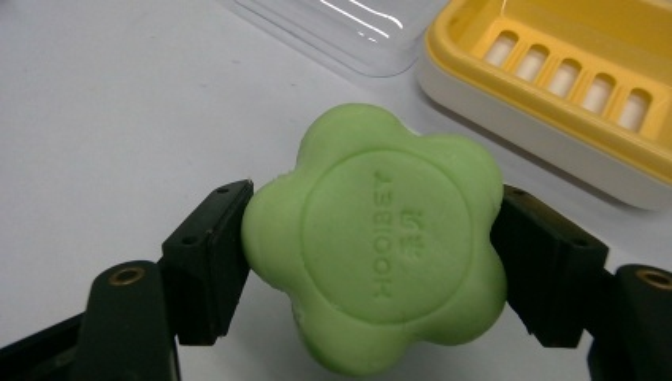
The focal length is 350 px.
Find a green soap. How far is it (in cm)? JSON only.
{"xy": [366, 226], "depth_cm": 7.1}
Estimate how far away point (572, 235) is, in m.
0.068
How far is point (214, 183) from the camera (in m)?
0.157
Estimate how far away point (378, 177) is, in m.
0.072
